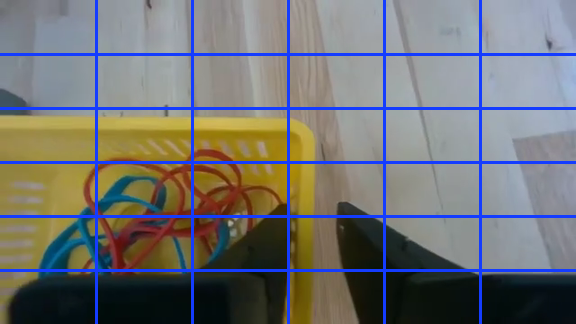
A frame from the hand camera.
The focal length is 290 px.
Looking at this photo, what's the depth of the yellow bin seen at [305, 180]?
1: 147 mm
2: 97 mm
2: 97 mm
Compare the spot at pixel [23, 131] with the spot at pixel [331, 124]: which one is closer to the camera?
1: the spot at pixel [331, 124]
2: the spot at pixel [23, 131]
2: the spot at pixel [23, 131]
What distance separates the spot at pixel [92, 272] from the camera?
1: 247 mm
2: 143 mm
2: 143 mm
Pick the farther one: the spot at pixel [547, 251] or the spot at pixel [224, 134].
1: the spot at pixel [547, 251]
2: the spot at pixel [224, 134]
1: the spot at pixel [547, 251]
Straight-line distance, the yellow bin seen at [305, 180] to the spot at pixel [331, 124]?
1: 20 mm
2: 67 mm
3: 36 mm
2: 67 mm
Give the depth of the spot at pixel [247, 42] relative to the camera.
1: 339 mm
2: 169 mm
2: 169 mm
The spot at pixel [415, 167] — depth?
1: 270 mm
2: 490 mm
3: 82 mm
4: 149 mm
4: 149 mm
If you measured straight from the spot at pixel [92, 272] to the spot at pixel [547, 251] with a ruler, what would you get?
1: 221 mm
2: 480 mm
1: 221 mm
